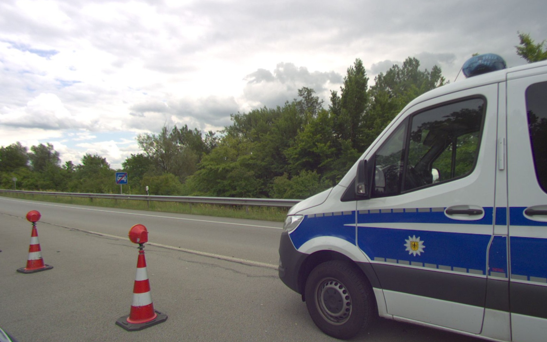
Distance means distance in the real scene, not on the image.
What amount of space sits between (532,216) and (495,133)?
0.60m

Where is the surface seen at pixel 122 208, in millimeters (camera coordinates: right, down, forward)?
(-9204, 2211, 20840)

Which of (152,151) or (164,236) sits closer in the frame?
(164,236)

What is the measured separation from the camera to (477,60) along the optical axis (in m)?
2.59

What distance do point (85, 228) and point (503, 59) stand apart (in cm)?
1265

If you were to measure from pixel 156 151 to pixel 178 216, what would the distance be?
3840cm

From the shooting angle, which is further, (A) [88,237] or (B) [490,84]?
(A) [88,237]

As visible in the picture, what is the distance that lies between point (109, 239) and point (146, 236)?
95 cm

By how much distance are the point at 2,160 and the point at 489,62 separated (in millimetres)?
92273

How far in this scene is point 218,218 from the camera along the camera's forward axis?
46.5 ft

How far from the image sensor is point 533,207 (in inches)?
86.7

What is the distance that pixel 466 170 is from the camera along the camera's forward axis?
2528mm

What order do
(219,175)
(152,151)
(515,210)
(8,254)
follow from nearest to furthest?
(515,210) → (8,254) → (219,175) → (152,151)

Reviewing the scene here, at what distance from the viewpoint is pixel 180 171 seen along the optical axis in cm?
5152

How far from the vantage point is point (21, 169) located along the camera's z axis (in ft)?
239

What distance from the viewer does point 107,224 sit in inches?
494

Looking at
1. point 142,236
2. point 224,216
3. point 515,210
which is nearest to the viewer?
point 515,210

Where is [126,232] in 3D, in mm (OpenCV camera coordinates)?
(-4580, 1854, 10589)

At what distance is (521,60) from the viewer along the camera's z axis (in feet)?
7.77

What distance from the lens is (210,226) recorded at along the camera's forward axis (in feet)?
38.4

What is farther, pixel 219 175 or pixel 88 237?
pixel 219 175

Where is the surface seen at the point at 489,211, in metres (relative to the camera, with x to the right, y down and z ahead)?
(1.52, 0.28, 2.35)

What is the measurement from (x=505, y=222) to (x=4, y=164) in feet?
303
